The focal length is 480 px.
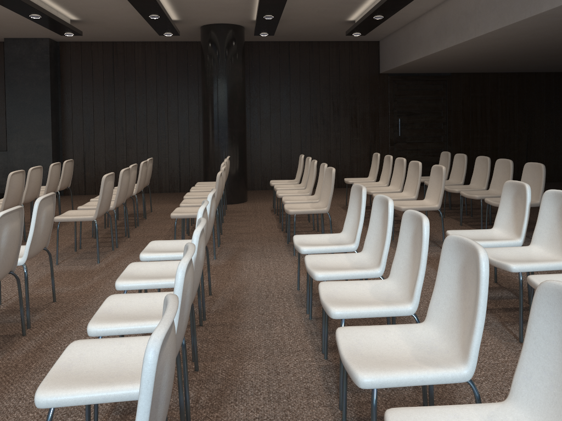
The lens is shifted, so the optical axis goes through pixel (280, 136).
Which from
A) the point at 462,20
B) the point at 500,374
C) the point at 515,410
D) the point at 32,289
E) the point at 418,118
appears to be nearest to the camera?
the point at 515,410

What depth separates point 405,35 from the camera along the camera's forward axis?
875 cm

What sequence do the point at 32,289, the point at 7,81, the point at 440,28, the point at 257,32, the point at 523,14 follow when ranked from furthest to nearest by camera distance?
the point at 7,81 → the point at 257,32 → the point at 440,28 → the point at 523,14 → the point at 32,289

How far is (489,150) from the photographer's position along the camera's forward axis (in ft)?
34.8

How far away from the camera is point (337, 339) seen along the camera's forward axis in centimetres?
205

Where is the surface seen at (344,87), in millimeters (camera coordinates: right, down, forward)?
(1371, -1037, 10311)

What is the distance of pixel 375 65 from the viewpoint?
10.4 meters

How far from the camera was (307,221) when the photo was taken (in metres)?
6.86

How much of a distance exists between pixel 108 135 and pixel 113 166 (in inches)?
25.3

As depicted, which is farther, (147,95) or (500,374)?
(147,95)

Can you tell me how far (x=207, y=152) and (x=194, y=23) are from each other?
2.24 m

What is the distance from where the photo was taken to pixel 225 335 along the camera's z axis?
10.4ft

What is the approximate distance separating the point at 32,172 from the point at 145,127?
3947 mm

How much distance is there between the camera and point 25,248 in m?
3.35

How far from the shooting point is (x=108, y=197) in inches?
200

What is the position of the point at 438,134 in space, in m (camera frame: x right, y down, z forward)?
(3.46, -0.04, 10.53)

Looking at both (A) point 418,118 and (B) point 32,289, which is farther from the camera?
(A) point 418,118

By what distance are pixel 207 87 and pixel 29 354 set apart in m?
5.92

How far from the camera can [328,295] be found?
2581 mm

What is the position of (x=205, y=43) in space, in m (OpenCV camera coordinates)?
(-1.32, -1.63, 8.43)

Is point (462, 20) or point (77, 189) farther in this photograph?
point (77, 189)

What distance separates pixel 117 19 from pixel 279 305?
19.5ft

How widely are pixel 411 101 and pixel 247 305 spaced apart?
7.76 meters
